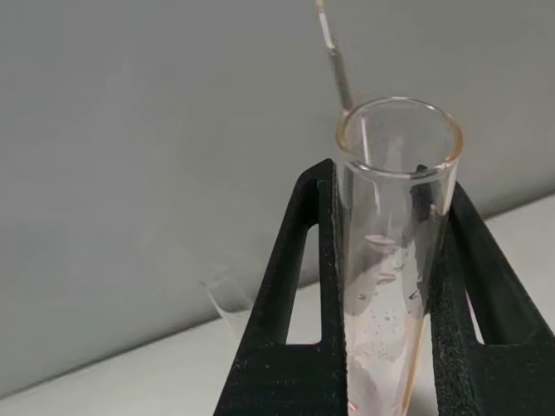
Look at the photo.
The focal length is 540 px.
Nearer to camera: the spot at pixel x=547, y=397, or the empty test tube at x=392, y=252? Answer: spot at pixel x=547, y=397
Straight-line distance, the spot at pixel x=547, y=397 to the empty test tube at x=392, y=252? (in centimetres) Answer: 4.2
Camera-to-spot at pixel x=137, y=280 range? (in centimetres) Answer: 39.4
